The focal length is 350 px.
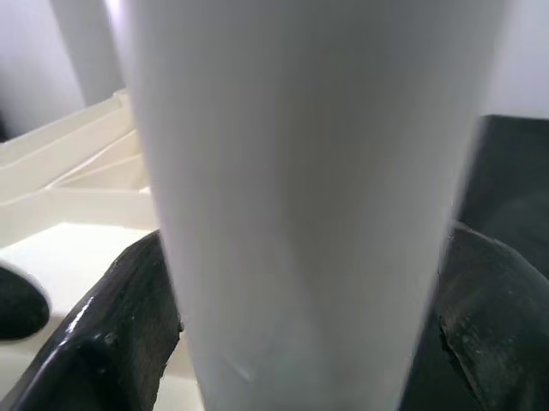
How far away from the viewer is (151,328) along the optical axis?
0.064 m

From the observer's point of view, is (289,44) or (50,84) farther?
(50,84)

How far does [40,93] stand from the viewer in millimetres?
825

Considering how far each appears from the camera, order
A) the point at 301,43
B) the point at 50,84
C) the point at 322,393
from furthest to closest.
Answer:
the point at 50,84 → the point at 322,393 → the point at 301,43

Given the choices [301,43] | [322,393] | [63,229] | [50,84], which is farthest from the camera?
[50,84]

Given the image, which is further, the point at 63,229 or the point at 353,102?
the point at 63,229

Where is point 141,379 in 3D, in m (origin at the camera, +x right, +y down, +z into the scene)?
(-0.024, 0.032, 0.063)

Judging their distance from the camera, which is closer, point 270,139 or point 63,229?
point 270,139

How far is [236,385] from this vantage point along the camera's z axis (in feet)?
0.211

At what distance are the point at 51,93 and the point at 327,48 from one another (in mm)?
980

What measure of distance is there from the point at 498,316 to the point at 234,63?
6.3 centimetres

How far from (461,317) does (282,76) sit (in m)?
0.058

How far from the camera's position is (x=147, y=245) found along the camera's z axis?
0.071 meters

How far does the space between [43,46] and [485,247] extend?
0.970 m

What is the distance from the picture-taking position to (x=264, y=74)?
43mm

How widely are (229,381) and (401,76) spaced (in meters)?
0.060

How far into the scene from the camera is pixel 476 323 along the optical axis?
66mm

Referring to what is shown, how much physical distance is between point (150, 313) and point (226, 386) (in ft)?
0.066

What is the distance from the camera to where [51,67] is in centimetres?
79.7

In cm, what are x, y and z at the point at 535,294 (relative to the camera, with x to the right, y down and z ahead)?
(4.6, 1.6, 6.1)

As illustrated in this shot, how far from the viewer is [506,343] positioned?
0.061m

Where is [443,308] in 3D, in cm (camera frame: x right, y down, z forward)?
(3.5, 2.2, 7.2)

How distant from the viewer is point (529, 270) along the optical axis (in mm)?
65
